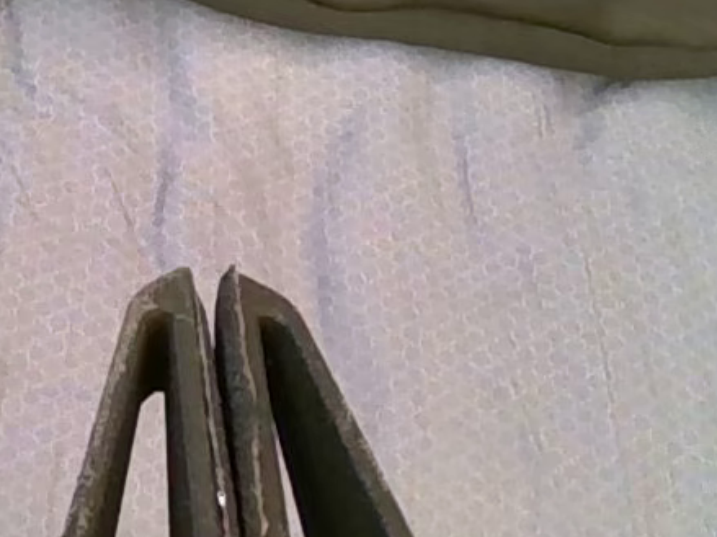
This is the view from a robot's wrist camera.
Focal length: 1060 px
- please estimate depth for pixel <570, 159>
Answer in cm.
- about 48.0 centimetres
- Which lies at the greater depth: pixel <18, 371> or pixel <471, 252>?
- pixel <471, 252>
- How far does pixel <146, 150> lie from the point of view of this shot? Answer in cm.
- about 43.5 centimetres
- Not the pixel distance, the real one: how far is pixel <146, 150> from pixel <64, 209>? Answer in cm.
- about 4.5 centimetres
